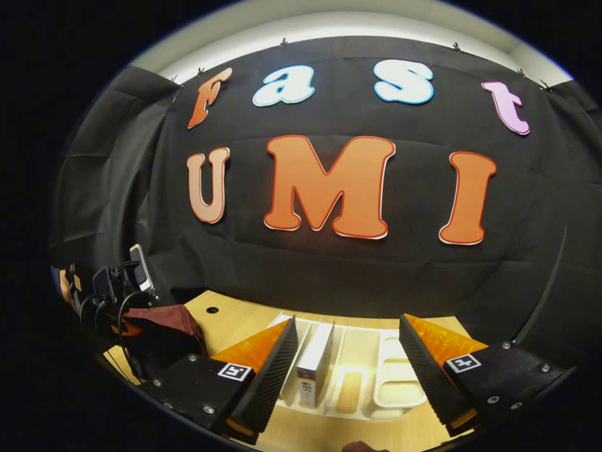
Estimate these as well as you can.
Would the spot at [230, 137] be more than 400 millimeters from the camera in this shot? yes
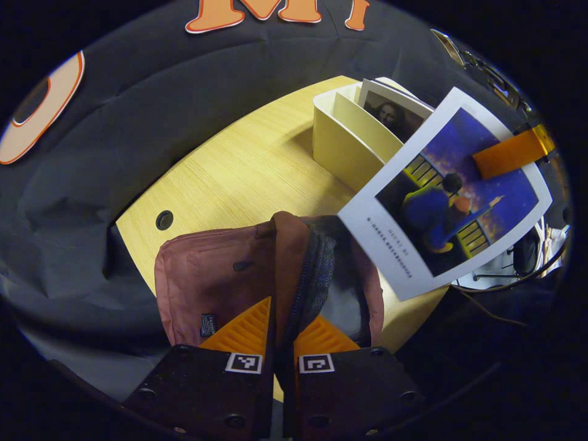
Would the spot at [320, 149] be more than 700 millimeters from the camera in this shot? no
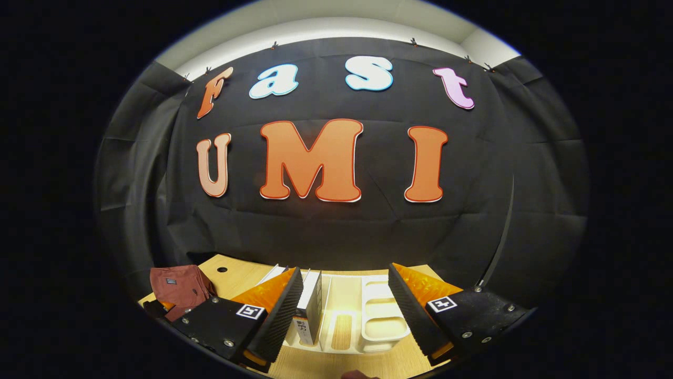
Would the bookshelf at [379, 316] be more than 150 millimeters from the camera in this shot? yes
